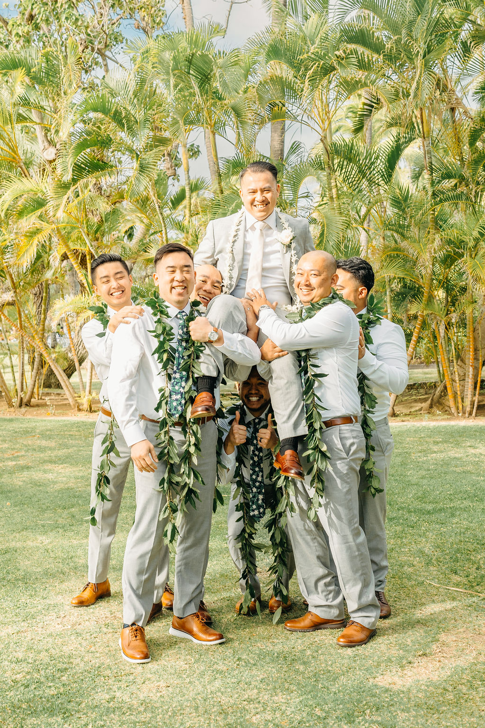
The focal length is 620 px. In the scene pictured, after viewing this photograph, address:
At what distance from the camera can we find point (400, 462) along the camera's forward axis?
848 centimetres

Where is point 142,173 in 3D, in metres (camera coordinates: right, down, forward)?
(-1.81, -3.45, 11.20)

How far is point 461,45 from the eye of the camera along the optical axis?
1155cm

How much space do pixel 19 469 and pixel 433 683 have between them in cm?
684

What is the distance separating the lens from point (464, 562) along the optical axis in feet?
15.7

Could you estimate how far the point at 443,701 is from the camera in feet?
9.47

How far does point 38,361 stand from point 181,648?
1339 centimetres

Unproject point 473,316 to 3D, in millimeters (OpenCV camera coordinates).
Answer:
(4831, -986, 12945)

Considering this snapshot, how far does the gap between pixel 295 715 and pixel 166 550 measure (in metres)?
1.32

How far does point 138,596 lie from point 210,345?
1.45 metres

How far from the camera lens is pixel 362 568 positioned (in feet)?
11.4

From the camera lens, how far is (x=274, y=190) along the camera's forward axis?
409 cm

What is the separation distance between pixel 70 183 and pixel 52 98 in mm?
2963

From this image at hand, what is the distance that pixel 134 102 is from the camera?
1130cm

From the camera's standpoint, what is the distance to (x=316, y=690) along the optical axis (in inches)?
118

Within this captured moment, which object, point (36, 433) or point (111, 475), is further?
point (36, 433)

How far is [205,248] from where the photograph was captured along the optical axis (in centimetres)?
426

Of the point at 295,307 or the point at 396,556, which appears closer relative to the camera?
the point at 295,307

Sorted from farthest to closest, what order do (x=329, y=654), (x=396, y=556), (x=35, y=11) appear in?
(x=35, y=11) > (x=396, y=556) > (x=329, y=654)

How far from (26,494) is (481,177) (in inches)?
379

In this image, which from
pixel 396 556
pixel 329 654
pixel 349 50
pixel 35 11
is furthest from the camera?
pixel 35 11

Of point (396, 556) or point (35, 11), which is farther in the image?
point (35, 11)

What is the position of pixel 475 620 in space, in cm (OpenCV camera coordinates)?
(143, 157, 378)
